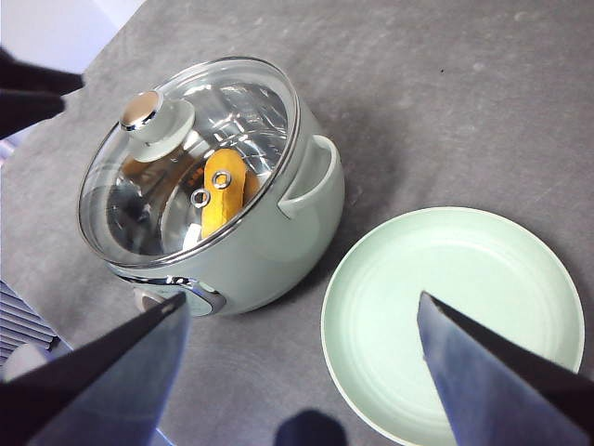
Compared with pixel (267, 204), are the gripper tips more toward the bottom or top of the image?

The gripper tips are closer to the bottom edge than pixel (267, 204).

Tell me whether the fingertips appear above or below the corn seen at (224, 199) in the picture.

In the picture, the fingertips are below the corn seen at (224, 199).

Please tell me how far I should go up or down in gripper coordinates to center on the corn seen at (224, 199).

It's 5.8 centimetres down.

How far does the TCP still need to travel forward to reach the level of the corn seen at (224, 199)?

I'd say 28.1 centimetres.

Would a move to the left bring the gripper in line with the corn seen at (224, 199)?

yep

